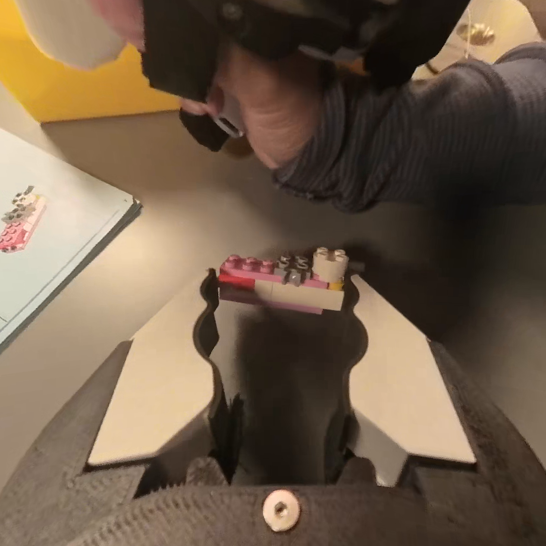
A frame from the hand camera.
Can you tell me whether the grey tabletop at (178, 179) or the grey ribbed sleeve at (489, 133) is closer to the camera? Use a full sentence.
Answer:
Of the grey tabletop at (178, 179) and the grey ribbed sleeve at (489, 133), the camera is closer to the grey ribbed sleeve.
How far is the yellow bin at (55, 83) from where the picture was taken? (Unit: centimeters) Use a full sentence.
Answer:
In camera coordinates, the yellow bin at (55, 83) has a depth of 20.0 cm.
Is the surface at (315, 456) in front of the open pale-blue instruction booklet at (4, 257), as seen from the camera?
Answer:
Yes.
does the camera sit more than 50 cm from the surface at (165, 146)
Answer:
No.
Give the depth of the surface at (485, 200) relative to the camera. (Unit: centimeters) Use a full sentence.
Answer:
Measured from the camera, the surface at (485, 200) is 18.3 cm away.
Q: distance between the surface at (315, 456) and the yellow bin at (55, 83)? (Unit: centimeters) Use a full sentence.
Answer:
Between the surface at (315, 456) and the yellow bin at (55, 83), the distance is 25.6 cm.
